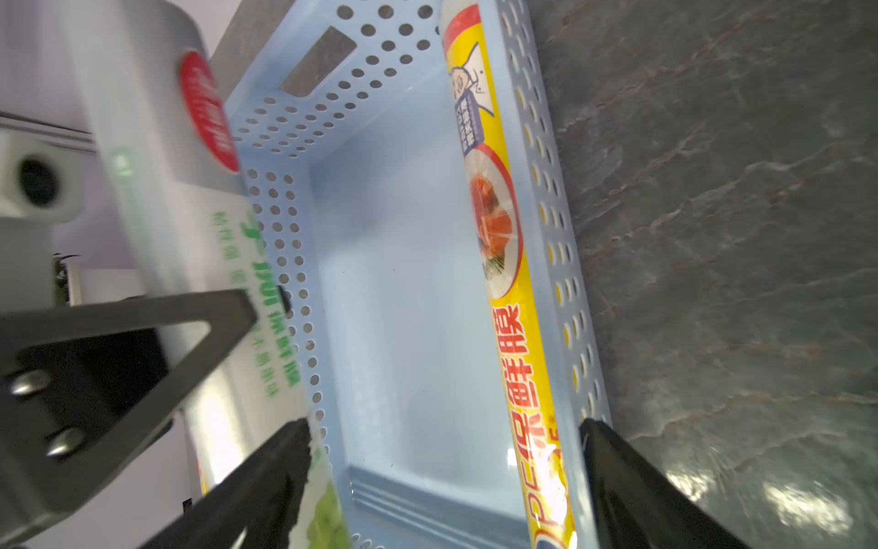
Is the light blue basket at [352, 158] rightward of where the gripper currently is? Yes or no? no
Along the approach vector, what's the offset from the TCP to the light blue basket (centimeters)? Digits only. 20.9
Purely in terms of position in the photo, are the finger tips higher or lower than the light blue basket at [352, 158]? lower
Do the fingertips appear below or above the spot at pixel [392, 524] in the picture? above
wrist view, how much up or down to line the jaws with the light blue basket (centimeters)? up: 4.9
